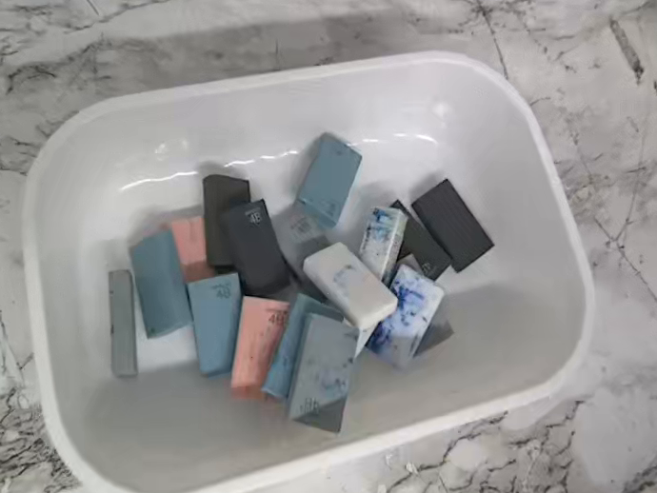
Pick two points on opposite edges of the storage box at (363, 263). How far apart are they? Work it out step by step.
Real size ~ 24.2 cm
Endpoints: (31, 328), (574, 222)
Size in the image = sqrt((574 - 31)**2 + (328 - 222)**2) = 553 px
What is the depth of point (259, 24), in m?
0.377
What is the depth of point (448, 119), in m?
0.345
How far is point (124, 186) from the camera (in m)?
0.322
